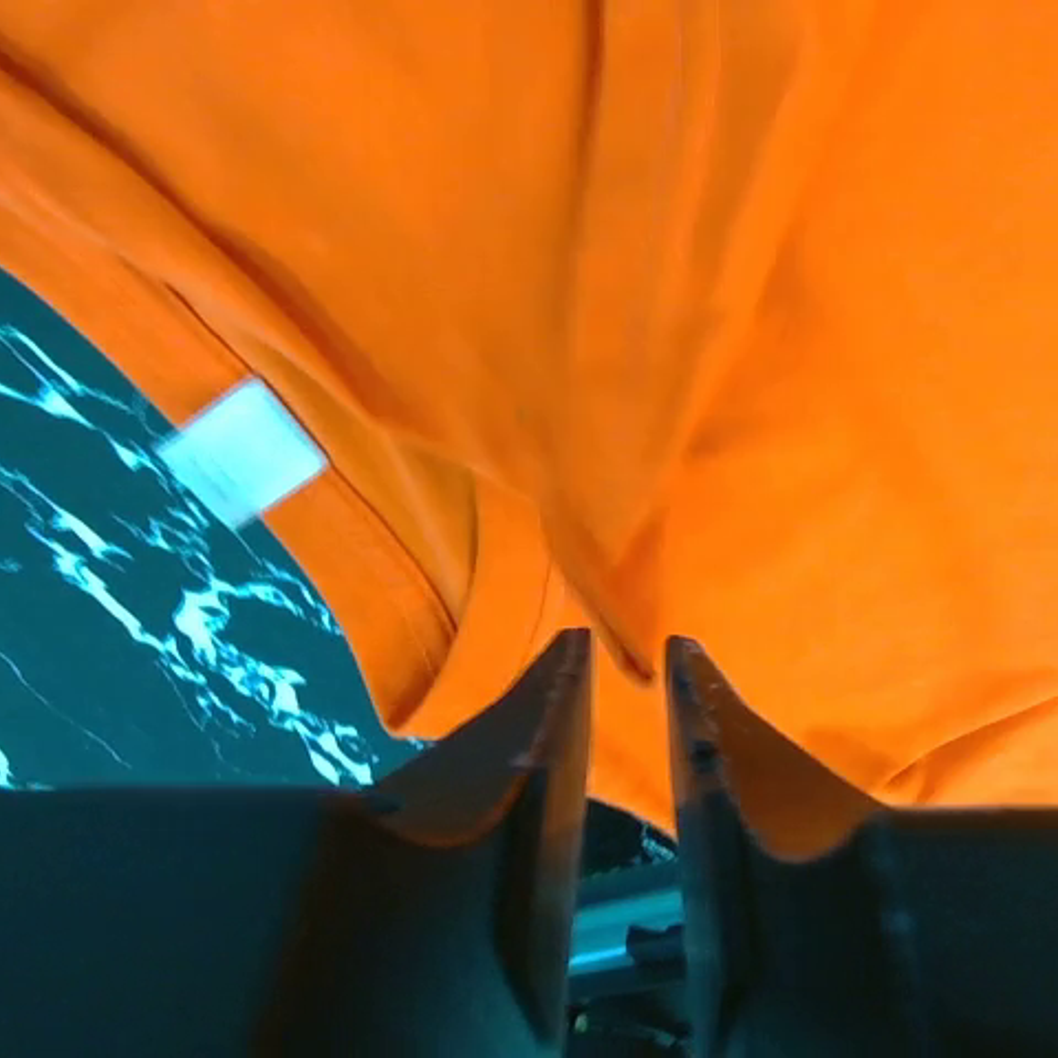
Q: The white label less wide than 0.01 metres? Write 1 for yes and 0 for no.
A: 0
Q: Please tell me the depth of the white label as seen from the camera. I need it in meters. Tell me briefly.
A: Roughly 0.205 metres.
